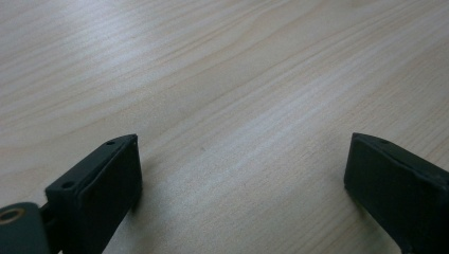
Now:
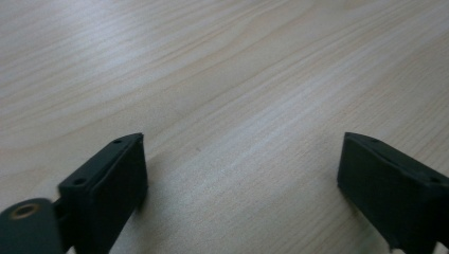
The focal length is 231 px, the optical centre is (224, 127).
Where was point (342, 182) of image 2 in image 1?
[349, 184]
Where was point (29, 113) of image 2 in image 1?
[33, 111]
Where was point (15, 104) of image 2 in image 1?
[19, 101]
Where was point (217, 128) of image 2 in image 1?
[222, 128]
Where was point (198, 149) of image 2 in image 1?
[203, 149]
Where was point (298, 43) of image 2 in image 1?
[305, 42]
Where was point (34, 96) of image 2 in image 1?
[38, 94]
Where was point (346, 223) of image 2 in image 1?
[354, 227]
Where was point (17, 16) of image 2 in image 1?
[21, 12]
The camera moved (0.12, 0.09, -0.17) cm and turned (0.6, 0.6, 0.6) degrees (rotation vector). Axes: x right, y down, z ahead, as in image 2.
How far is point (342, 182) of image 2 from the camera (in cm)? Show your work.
Match in image 1: (349, 184)
Lens distortion: small
With the camera's turn undone = (349, 184) rotated by (-0.6, -0.6, -0.6) degrees = (347, 185)
Parallax in x = 347 - 342 = 5 px, too small to triangulate
Estimated depth ≈ 9.9 cm
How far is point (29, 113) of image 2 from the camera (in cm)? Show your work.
Match in image 1: (33, 111)
Lens distortion: small
With the camera's turn undone = (33, 111) rotated by (-0.6, -0.6, -0.6) degrees = (29, 115)
Parallax in y = 115 - 113 = 2 px, too small to triangulate
Estimated depth ≈ 11.8 cm
